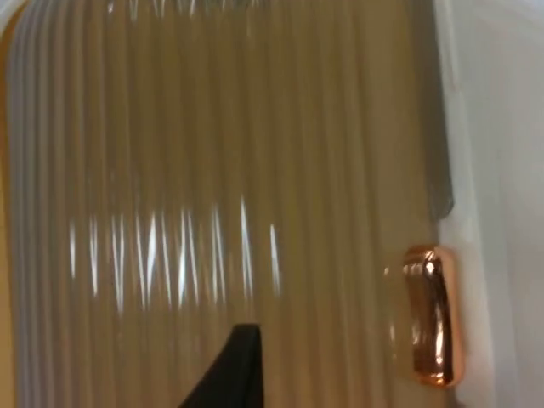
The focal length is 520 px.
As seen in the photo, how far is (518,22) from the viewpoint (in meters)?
0.248

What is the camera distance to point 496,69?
0.713 feet

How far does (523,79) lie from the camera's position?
232mm

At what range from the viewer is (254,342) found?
0.347 feet

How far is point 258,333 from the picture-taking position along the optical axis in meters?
0.110

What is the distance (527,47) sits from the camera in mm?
245

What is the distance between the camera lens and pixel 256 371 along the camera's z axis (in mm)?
98

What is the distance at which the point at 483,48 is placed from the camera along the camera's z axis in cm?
21.4
